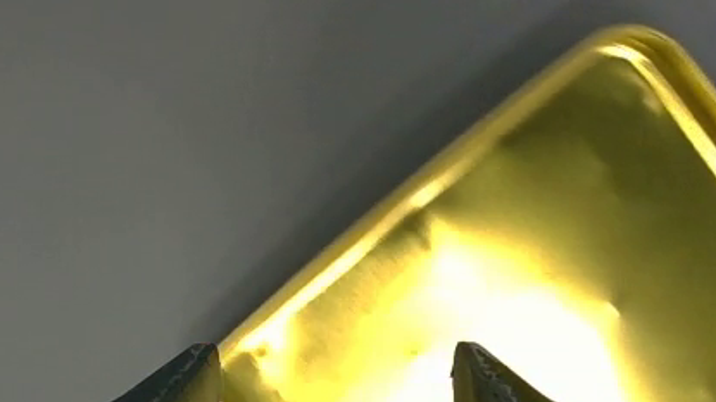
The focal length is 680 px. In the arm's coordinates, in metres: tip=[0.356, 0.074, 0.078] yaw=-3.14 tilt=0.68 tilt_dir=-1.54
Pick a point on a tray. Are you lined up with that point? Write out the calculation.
Tray: pixel (609, 237)
Where the gripper would land, going straight down: (341, 297)
Error right in the picture ≈ 0.080 m
Error up in the picture ≈ 0.019 m
Picture right, in the arm's axes = (cos(yaw), sin(yaw)) = (cos(-3.14), sin(-3.14)) = (-1.000, -0.002)
Picture up, in the arm's axes = (-sin(yaw), cos(yaw)) = (0.002, -1.000)
Move = error right × picture right + error up × picture up = 0.080 × (-1.000, -0.002) + 0.019 × (0.002, -1.000) = (-0.080, -0.019) m
Target = tip + move = (0.356, 0.074) + (-0.080, -0.019) = (0.276, 0.055) m
Distance to move = √((-0.080)² + (-0.019)²) = 0.082 m
Lined up (within 0.02 m)? 0.082 ≥ 0.02, so no
